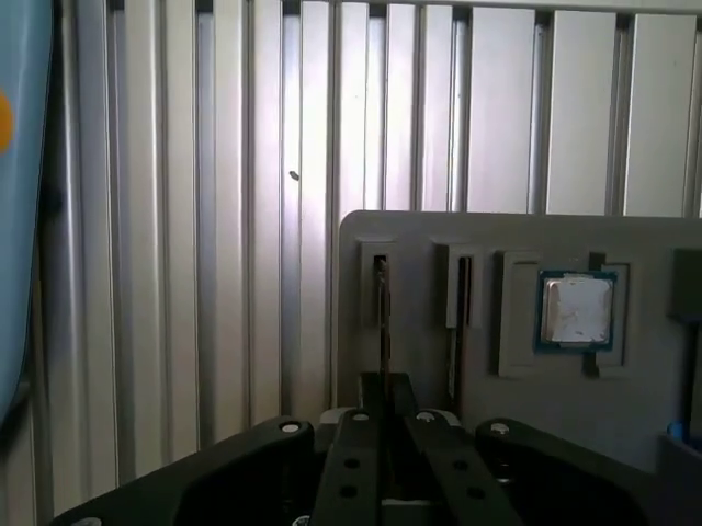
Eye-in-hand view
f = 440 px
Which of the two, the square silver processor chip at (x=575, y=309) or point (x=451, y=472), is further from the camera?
The square silver processor chip at (x=575, y=309).
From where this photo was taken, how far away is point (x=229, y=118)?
0.201 meters.
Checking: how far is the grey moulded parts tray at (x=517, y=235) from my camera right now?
0.203 meters.
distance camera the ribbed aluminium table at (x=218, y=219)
0.204 meters.
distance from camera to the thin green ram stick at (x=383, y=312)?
0.189 meters.
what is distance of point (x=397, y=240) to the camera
0.200 meters.
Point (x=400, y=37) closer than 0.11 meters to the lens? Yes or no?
No.
